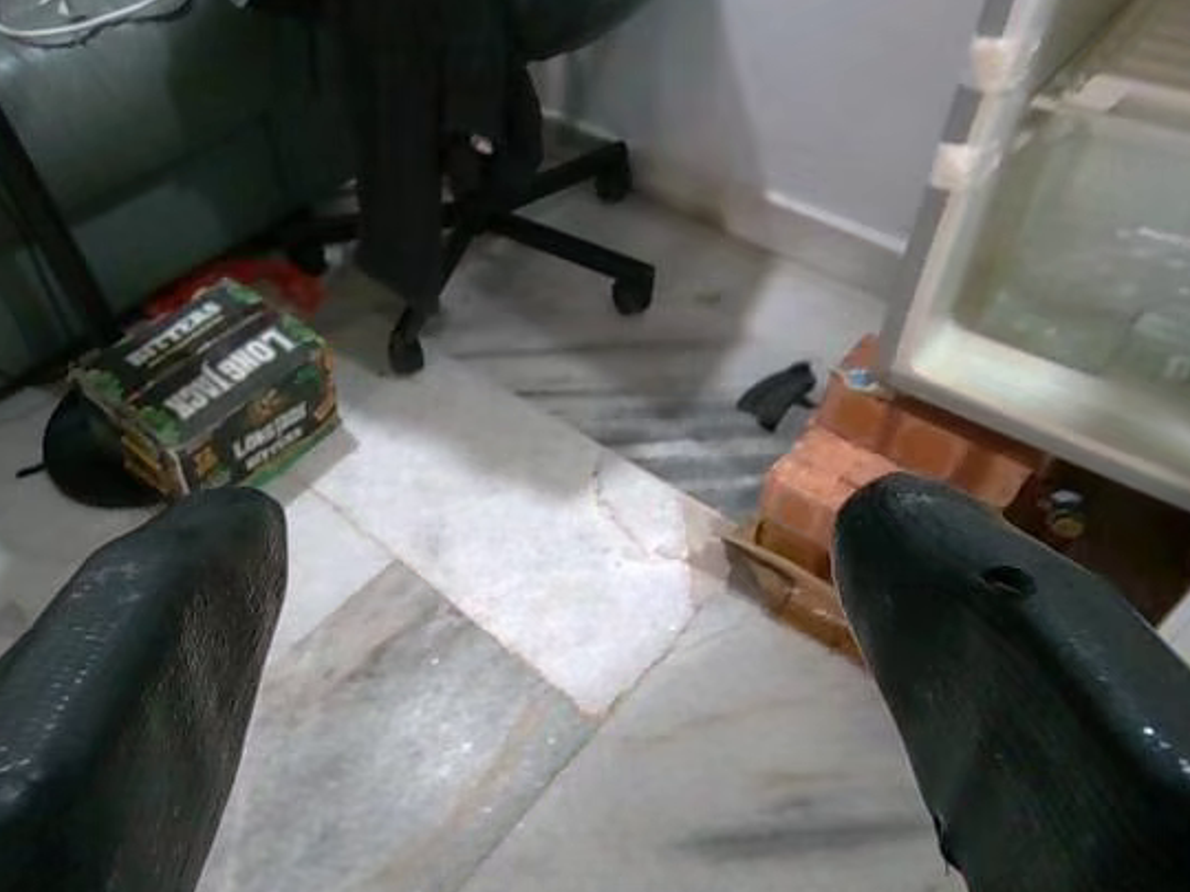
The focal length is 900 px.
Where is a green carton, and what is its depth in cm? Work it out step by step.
Pixel: (212, 386)
Opposite edges: (124, 452), (315, 332)
Size in pixels = √((315 − 124)² + (452 − 332)²) = 226 px
Physical size ≈ 25.3 cm
Distance = focal length × physical size ÷ size in pixels = 900 × 25.3 ÷ 226 = 100.8 cm
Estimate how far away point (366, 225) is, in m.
1.000
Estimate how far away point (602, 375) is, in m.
1.163
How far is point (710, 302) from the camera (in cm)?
124.7
